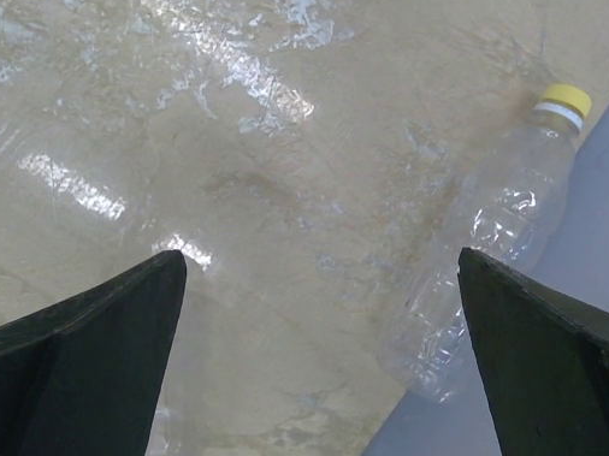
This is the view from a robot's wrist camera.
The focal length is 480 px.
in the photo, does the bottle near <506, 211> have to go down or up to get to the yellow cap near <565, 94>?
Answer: up
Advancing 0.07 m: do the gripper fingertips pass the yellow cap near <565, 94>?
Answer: no
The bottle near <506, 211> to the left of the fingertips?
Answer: no
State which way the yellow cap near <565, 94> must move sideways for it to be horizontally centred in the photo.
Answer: left
